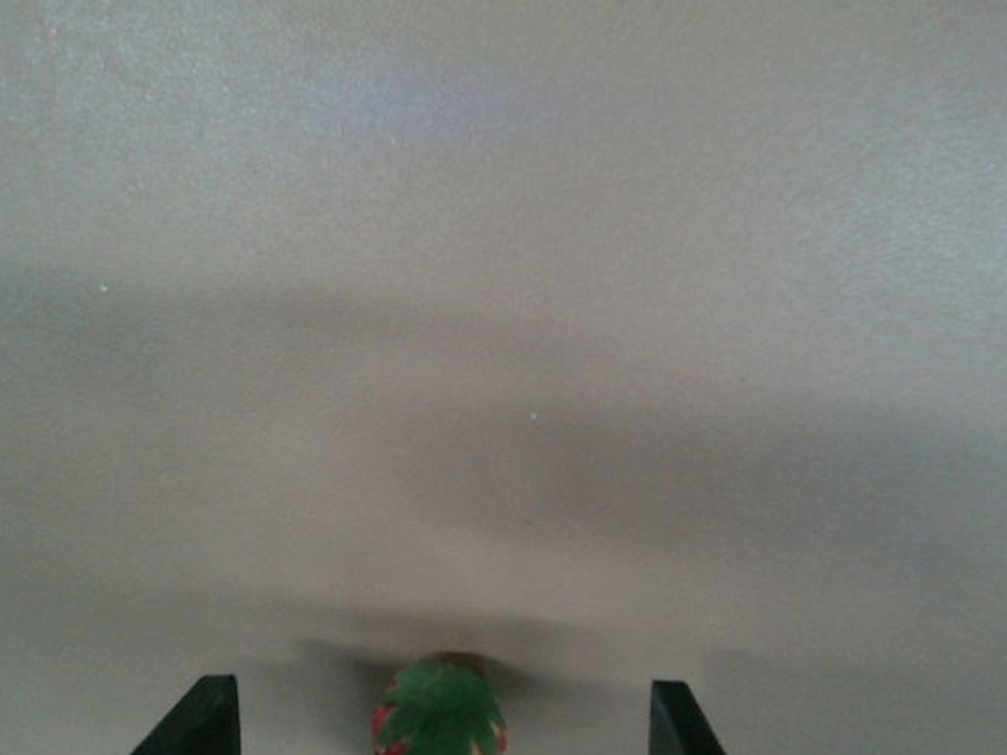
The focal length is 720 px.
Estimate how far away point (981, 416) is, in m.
0.16
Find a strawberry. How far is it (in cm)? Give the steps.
Pixel: (439, 726)
Edge pixels: (373, 735), (504, 735)
Size in the image = 504 - 373 = 131 px
Actual size ≈ 2.8 cm
Distance from the camera = focal length * actual size / size in the image = 720 * 2.8 / 131 = 15.4 cm
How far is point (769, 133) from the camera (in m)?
0.15
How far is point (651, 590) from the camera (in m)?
0.17
